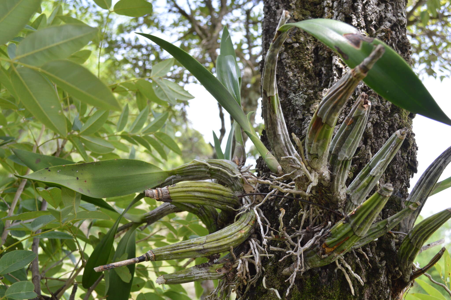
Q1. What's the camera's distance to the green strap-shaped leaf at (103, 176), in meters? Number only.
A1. 0.372

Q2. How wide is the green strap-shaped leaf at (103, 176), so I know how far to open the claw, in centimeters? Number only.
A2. 3.5

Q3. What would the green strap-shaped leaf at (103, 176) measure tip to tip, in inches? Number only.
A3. 5.7

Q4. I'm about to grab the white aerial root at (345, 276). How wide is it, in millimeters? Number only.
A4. 4

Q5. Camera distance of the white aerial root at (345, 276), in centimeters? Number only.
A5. 32.7

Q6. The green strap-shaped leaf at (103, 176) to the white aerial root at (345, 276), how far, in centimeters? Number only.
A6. 23.5

